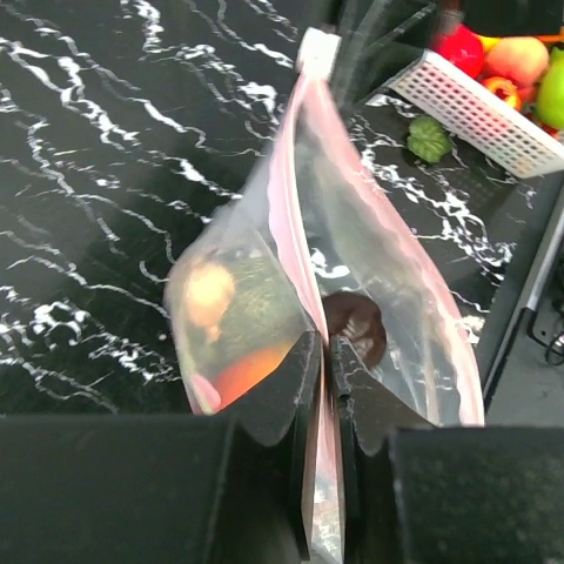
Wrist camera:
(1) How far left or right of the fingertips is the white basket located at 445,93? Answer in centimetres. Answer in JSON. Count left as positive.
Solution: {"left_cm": -12.3}
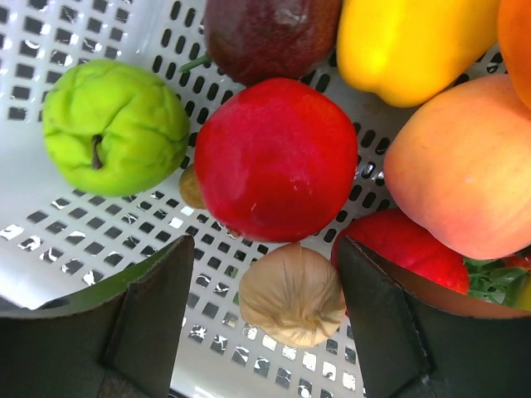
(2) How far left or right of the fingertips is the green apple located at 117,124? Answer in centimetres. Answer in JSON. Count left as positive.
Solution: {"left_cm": 6.4}
